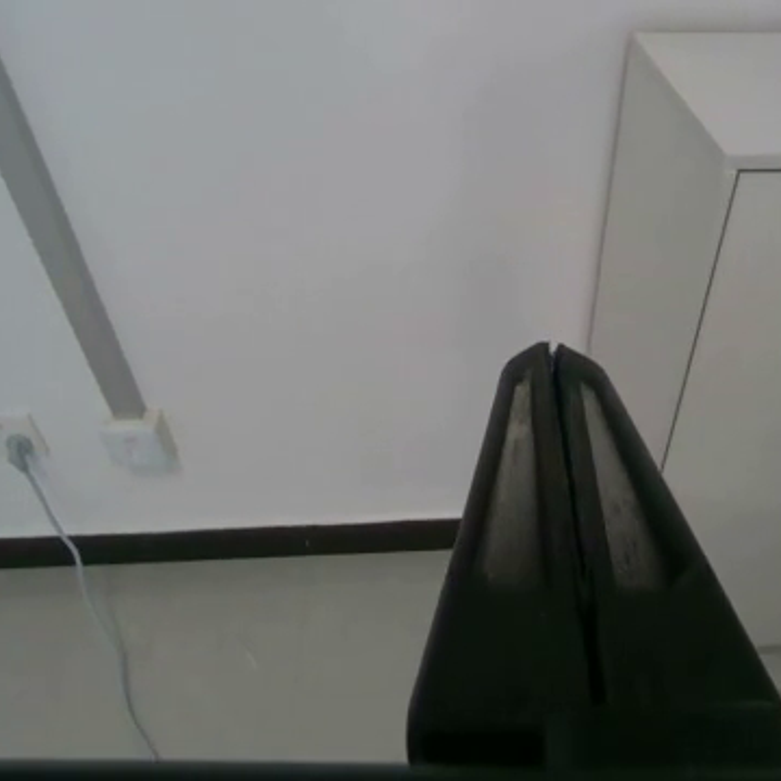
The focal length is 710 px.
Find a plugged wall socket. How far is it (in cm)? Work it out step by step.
Pixel: (137, 441)
Opposite edges: (110, 454), (173, 438)
Size in the image = √((173 - 110)² + (454 - 438)²) = 65 px
Physical size ≈ 8.4 cm
Depth = focal length × physical size / size in the image = 710 × 8.4 / 65 = 91.8 cm
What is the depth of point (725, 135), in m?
0.462
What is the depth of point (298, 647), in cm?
105.2
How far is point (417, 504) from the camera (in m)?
1.104
